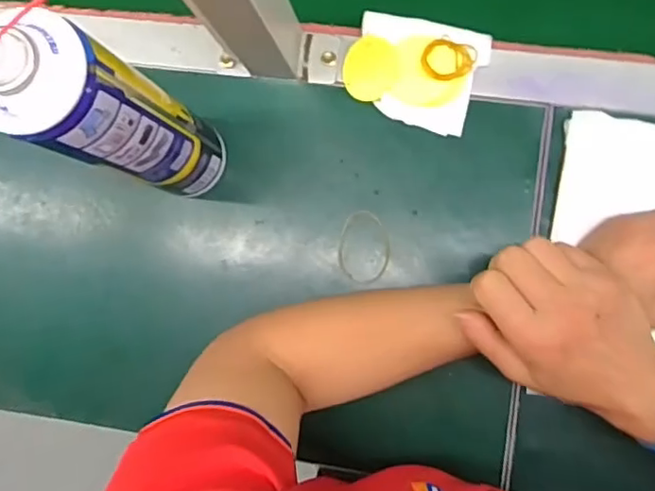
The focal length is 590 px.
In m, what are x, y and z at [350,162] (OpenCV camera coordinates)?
(0.019, -0.067, 0.473)

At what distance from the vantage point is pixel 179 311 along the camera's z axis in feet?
1.590

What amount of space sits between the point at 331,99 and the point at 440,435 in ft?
0.917

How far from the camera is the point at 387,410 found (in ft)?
1.460

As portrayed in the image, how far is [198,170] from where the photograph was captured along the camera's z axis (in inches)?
17.91

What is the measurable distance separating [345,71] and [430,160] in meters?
0.100

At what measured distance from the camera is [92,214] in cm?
50.9

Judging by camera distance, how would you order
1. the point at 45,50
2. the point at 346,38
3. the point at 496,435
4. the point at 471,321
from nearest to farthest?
the point at 45,50
the point at 471,321
the point at 496,435
the point at 346,38

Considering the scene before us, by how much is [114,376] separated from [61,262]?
106 millimetres

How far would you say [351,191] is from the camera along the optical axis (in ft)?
1.545

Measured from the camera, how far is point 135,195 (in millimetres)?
505

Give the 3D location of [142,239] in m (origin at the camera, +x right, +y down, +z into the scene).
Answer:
(-0.154, -0.005, 0.499)

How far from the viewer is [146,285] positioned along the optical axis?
49.3cm

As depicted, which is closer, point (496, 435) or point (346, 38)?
point (496, 435)

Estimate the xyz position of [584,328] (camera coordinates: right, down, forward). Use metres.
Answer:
(0.150, 0.048, 0.334)

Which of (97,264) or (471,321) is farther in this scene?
(97,264)

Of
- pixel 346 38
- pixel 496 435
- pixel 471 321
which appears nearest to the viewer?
pixel 471 321

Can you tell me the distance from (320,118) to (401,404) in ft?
0.777

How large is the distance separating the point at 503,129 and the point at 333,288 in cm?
18.4

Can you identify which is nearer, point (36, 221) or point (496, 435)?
point (496, 435)

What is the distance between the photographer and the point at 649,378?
0.345m

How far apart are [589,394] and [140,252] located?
1.173ft

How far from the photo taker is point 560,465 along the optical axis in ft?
1.534
